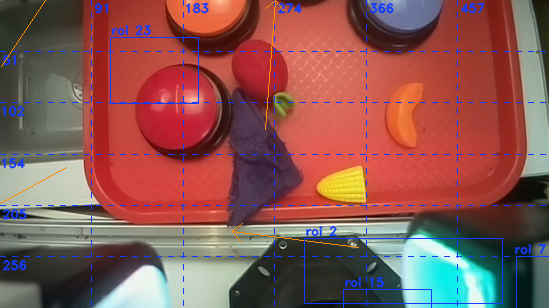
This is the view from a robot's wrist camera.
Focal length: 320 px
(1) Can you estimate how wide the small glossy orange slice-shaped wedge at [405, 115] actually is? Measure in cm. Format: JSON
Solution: {"estimate_cm": 2.5}
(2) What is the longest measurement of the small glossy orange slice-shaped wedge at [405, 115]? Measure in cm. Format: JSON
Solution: {"estimate_cm": 5.5}
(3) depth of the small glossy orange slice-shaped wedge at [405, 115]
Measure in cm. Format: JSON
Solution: {"estimate_cm": 28.3}
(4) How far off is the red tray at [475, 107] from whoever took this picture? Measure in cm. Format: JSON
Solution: {"estimate_cm": 30.0}
